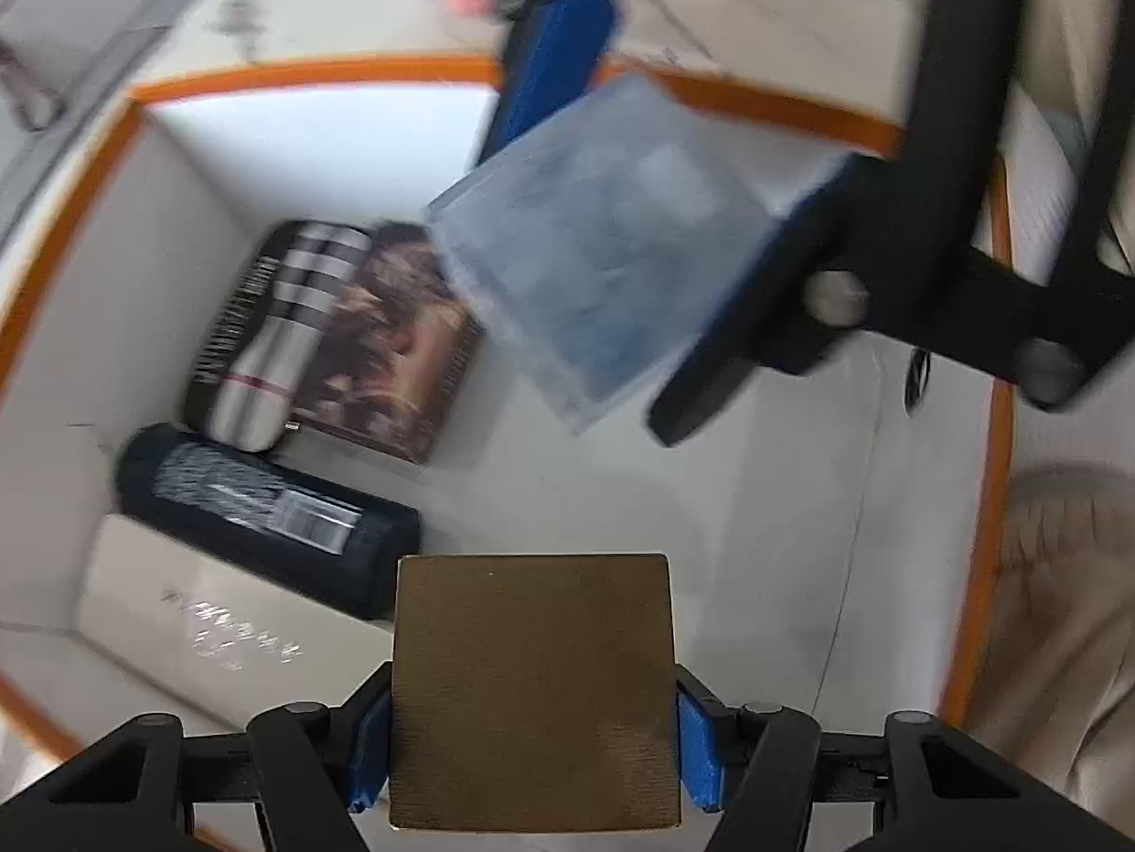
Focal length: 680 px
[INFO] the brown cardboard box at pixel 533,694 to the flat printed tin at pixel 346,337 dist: 0.167m
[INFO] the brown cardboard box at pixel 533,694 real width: 0.054m
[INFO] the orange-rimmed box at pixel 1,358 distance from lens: 0.175m
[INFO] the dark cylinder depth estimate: 0.225m
